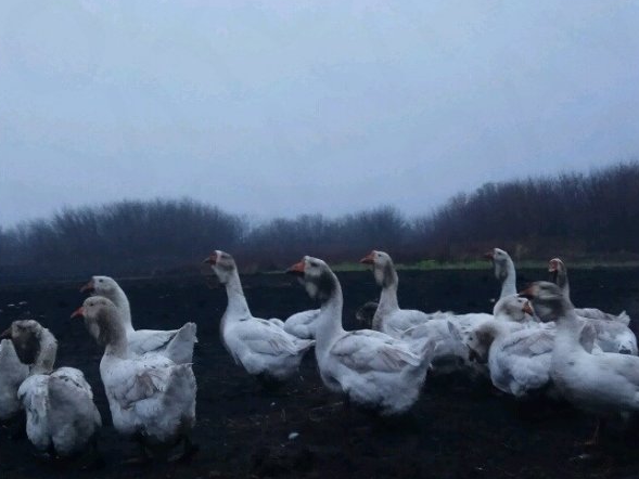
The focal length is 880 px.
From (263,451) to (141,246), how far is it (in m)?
43.9

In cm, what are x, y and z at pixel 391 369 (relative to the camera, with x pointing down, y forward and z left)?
(119, 802, -66)

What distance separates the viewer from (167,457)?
758cm

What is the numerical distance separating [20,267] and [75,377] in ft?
150

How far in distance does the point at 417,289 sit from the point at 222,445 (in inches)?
588

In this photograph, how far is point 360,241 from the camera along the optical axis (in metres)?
49.4

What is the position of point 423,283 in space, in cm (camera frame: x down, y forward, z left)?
(125, 2479, -295)

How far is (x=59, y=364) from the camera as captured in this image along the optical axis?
39.1 feet

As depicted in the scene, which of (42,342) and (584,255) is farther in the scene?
(584,255)

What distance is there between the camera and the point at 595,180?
1970 inches

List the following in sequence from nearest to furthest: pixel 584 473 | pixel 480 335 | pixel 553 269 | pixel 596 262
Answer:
pixel 584 473 → pixel 480 335 → pixel 553 269 → pixel 596 262

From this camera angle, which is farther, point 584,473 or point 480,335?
point 480,335

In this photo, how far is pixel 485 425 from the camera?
8529 mm

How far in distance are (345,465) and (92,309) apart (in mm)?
2727

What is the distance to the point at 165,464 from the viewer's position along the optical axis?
7.43 m

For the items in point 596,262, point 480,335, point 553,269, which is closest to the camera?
point 480,335

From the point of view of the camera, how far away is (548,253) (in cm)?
4105

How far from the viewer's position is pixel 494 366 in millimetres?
9181

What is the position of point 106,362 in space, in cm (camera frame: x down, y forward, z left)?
(111, 787, 191)

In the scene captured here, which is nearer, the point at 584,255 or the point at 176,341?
the point at 176,341

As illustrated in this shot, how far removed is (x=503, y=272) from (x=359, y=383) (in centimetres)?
583

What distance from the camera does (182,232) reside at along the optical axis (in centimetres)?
5005

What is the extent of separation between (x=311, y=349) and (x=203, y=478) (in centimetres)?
608
